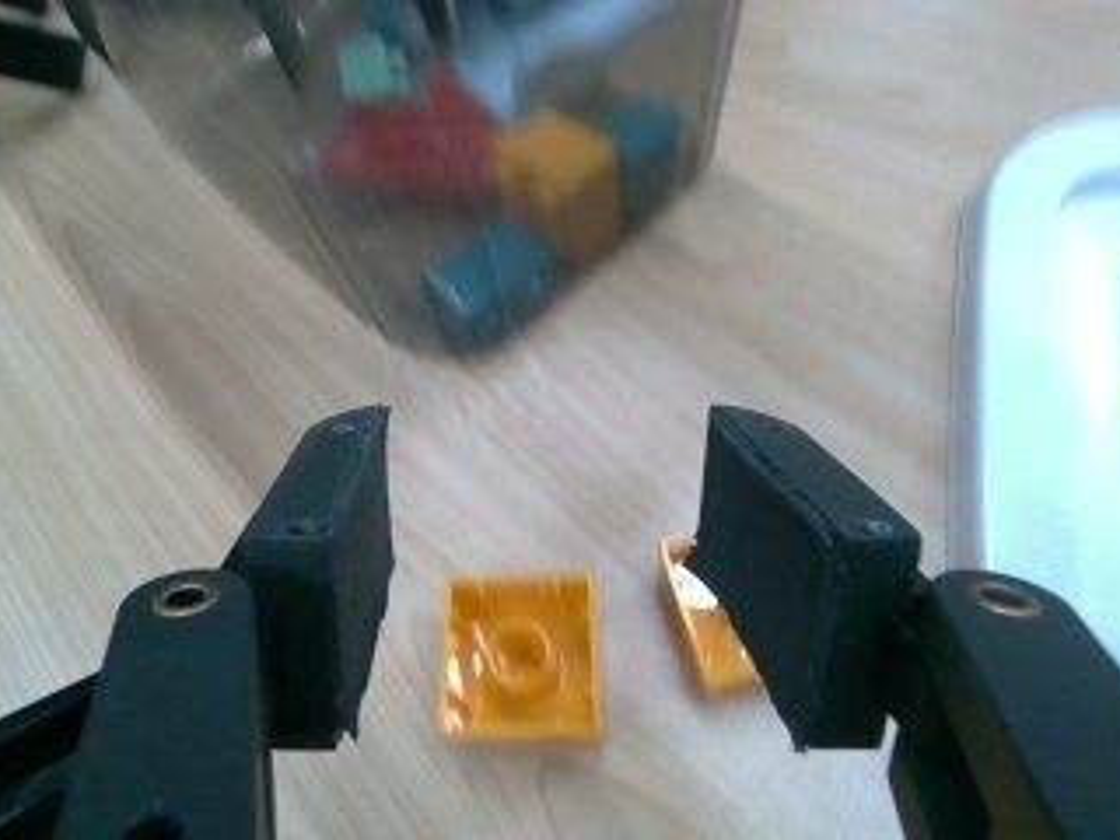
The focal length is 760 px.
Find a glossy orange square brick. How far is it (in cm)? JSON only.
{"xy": [523, 659], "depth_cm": 16.3}
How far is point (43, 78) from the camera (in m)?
0.323
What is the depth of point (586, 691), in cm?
15.7
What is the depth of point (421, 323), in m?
0.203
